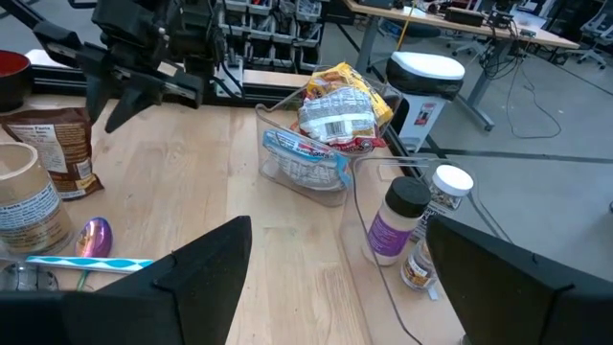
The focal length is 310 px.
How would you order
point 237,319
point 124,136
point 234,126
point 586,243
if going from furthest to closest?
point 586,243, point 234,126, point 124,136, point 237,319

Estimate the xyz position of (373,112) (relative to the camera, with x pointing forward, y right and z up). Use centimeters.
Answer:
(45.8, 9.6, 9.0)

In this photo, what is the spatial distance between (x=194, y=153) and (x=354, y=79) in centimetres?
29.1

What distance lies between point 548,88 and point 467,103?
5.858 feet

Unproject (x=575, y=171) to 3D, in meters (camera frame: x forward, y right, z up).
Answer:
(2.404, 2.096, 0.022)

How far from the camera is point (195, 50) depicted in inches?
21.25

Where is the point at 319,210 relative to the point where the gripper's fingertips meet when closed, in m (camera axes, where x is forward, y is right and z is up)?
(0.340, 0.006, -0.034)

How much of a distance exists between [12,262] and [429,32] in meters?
3.690

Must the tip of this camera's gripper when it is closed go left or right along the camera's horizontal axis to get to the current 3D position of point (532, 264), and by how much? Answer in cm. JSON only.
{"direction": "right", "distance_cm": 3.9}

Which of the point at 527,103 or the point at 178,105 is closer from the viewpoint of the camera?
the point at 178,105

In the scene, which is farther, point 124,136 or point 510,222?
point 510,222

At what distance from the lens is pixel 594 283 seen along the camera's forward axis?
0.197 feet

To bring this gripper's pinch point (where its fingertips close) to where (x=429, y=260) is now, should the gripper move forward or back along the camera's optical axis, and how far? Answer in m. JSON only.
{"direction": "forward", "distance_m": 0.235}

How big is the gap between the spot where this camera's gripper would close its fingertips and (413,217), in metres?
0.247

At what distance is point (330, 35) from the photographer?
3.695 meters

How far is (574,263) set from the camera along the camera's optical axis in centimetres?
165.1

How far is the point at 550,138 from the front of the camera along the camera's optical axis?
2771mm

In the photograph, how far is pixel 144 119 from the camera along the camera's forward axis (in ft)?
1.782

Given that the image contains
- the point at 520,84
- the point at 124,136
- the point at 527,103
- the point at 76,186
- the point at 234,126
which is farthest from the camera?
the point at 520,84

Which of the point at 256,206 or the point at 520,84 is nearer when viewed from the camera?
the point at 256,206

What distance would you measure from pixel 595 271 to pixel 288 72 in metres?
2.162

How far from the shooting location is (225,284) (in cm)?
8.2

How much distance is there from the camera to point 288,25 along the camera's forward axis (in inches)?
82.72

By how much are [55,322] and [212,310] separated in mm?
43

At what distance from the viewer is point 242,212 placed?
0.422m

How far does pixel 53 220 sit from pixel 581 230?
250.0cm

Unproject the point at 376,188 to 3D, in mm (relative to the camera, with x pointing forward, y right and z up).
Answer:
(507, 113, -24)
